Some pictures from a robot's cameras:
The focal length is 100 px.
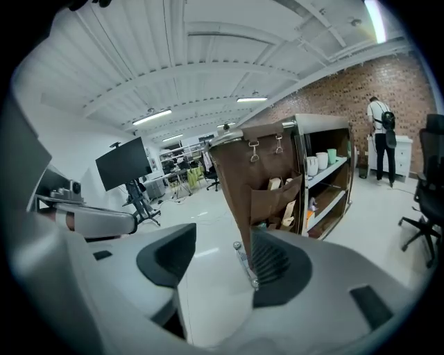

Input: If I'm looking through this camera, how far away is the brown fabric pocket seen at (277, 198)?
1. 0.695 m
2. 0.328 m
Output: 2. 0.328 m
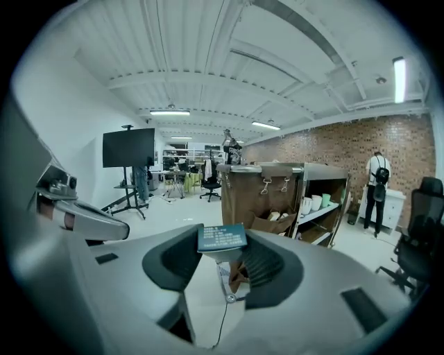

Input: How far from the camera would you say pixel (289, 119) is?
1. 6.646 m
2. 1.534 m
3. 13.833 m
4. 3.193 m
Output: 4. 3.193 m
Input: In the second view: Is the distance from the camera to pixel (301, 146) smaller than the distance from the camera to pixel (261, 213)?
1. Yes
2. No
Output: 2. No
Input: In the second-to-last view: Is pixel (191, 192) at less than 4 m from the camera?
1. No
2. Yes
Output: 2. Yes
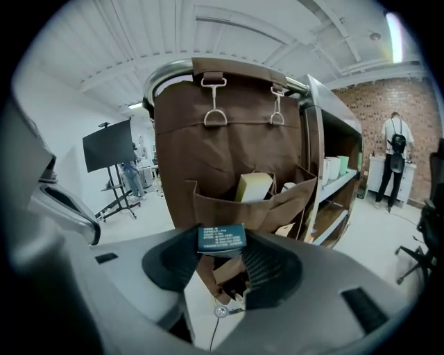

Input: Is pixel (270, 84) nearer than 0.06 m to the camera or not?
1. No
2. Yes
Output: 1. No
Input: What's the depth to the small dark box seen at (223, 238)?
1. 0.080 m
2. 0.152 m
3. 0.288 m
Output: 1. 0.080 m
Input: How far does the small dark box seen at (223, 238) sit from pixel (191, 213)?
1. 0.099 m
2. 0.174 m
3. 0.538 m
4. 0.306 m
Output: 1. 0.099 m
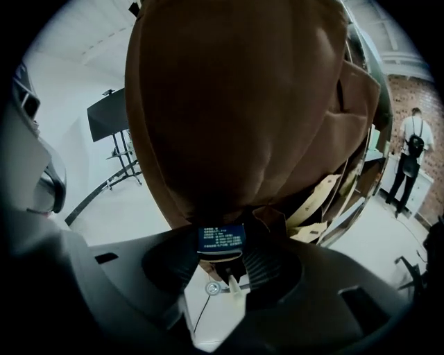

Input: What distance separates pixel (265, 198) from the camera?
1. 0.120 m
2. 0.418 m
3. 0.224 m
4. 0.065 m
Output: 1. 0.120 m
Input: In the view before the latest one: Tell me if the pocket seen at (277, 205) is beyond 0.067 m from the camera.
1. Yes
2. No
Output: 1. Yes
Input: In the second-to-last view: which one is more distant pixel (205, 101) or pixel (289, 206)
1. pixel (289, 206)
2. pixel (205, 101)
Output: 1. pixel (289, 206)
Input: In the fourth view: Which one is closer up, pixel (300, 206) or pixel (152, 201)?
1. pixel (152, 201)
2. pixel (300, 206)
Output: 2. pixel (300, 206)
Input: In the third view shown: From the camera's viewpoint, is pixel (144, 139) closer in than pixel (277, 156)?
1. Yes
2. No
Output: 2. No
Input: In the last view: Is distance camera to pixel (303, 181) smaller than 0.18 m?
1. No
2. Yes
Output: 2. Yes
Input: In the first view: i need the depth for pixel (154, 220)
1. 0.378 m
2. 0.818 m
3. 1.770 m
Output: 3. 1.770 m
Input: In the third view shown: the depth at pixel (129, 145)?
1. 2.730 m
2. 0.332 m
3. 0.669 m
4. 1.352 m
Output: 4. 1.352 m
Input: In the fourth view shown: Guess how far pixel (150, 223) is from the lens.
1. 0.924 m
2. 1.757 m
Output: 1. 0.924 m
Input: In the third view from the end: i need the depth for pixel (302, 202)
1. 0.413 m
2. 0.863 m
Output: 1. 0.413 m
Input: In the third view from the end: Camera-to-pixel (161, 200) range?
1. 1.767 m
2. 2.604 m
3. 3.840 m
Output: 2. 2.604 m
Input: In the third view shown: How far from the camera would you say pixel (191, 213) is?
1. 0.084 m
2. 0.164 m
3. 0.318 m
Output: 2. 0.164 m
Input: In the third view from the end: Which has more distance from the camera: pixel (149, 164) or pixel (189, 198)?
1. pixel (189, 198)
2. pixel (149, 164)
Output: 1. pixel (189, 198)
